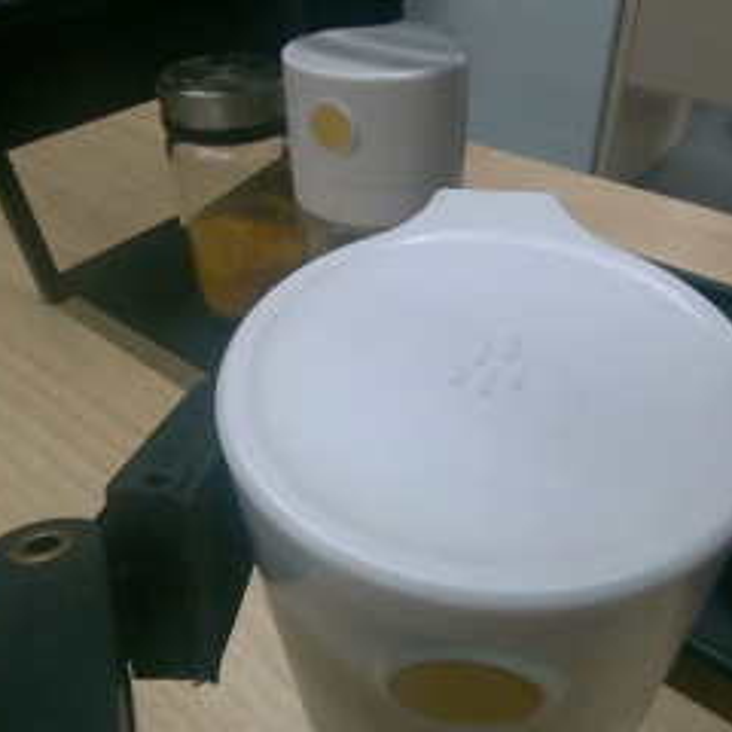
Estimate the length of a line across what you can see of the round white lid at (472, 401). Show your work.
Actual span ~ 5.0 cm
Opposite edges: (287, 281), (709, 555)
Apparent span = sqrt((709 - 287)**2 + (555 - 281)**2) = 503 px
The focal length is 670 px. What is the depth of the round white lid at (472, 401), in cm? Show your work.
Distance from the camera = focal length * actual span / apparent span = 670 * 5.0 / 503 = 6.7 cm
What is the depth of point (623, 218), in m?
0.432
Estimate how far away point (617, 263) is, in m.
0.080
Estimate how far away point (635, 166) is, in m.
1.892
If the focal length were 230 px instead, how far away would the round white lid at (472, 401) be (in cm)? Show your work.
Distance from the camera = focal length * actual span / apparent span = 230 * 5.0 / 503 = 2.3 cm
